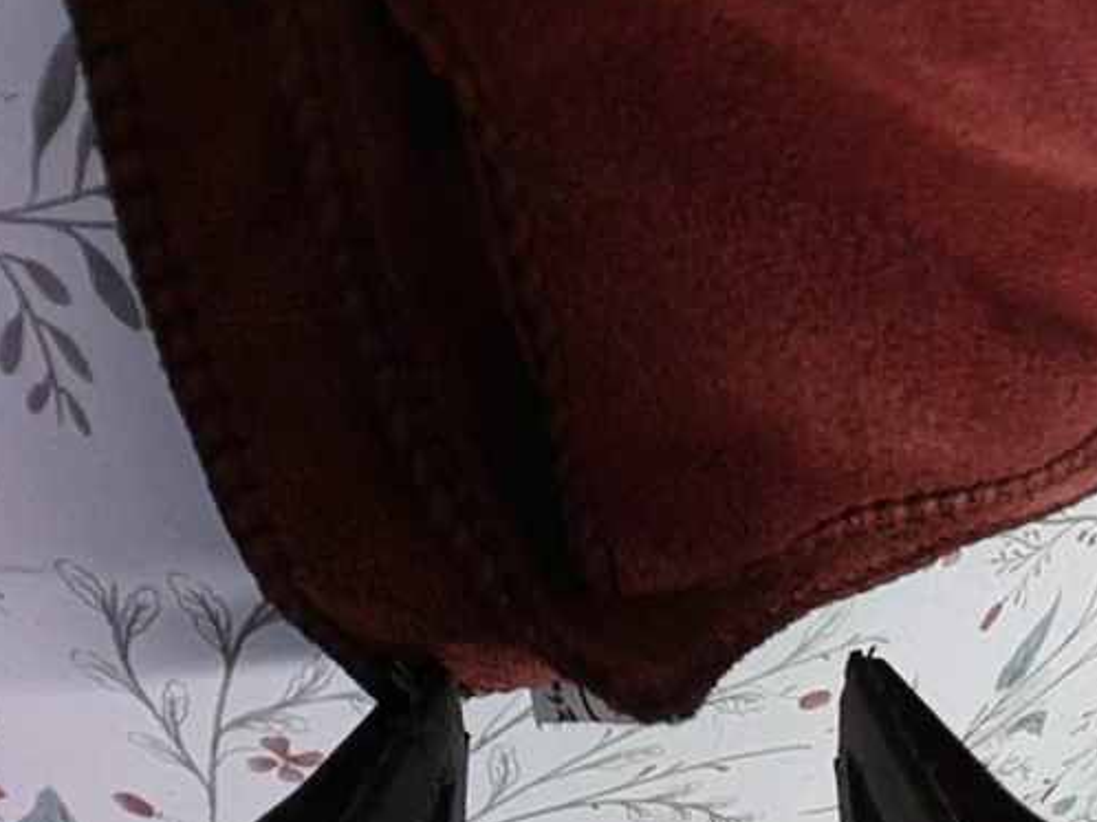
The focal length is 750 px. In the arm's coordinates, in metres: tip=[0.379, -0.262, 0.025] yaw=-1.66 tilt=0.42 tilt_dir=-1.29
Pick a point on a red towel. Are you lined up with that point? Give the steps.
Red towel: pixel (679, 214)
Where the gripper would land: (604, 614)
Error right in the picture ≈ 0.005 m
Error up in the picture ≈ 0.064 m
Picture right, in the arm's axes = (cos(yaw), sin(yaw)) = (cos(-1.66), sin(-1.66)) = (-0.089, -0.996)
Picture up, in the arm's axes = (-sin(yaw), cos(yaw)) = (0.996, -0.089)
Move = error right × picture right + error up × picture up = 0.005 × (-0.089, -0.996) + 0.064 × (0.996, -0.089) = (0.063, -0.011) m
Target = tip + move = (0.379, -0.262) + (0.063, -0.011) = (0.442, -0.273) m
Distance to move = √(0.063² + (-0.011)²) = 0.064 m
Lined up (within 0.02 m)? 0.064 ≥ 0.02, so no
